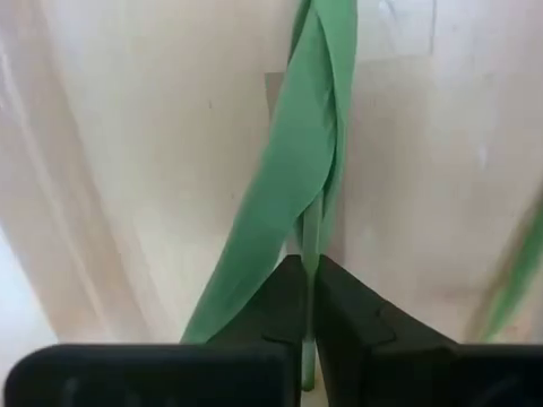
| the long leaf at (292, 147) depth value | 9cm |
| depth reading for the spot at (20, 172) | 11cm |
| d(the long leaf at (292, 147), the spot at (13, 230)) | 9cm |
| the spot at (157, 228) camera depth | 12cm |
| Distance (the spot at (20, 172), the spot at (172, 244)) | 5cm |
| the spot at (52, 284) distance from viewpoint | 13cm |
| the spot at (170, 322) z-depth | 13cm |
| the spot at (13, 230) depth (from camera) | 12cm |
